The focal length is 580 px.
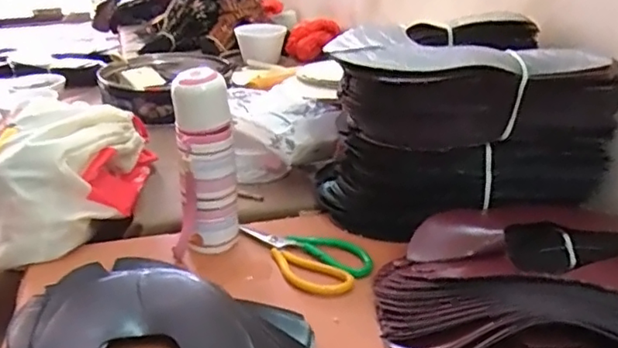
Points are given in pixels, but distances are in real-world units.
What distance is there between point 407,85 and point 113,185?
1.361ft

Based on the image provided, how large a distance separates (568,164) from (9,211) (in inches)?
25.48

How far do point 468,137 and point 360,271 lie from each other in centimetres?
19.0

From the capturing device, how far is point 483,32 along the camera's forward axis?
0.76 meters

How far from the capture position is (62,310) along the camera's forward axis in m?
0.52

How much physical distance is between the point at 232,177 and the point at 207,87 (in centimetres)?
10.9

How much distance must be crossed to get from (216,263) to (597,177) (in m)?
0.45

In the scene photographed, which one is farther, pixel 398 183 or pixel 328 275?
pixel 398 183

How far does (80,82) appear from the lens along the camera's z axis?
1375 mm

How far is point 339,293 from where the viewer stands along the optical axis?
2.043 feet

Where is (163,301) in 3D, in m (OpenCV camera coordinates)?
(-0.142, 0.125, 0.549)

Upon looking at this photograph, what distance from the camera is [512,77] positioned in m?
0.64

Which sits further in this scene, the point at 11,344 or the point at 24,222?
the point at 24,222

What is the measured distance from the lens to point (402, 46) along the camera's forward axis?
68.4 cm

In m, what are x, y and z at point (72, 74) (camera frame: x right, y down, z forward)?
(-0.579, -0.243, 1.385)

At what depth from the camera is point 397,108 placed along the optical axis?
2.148 feet

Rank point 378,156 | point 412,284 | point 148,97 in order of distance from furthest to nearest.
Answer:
point 148,97 → point 378,156 → point 412,284

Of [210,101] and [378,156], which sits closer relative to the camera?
[210,101]

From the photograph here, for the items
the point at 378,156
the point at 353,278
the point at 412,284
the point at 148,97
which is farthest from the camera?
the point at 148,97

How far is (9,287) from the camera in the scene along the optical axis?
73.1 cm

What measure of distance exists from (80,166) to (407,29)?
1.382 ft

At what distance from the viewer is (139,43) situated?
1.52 metres

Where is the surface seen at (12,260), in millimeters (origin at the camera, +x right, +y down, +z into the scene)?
(-349, 102, 645)
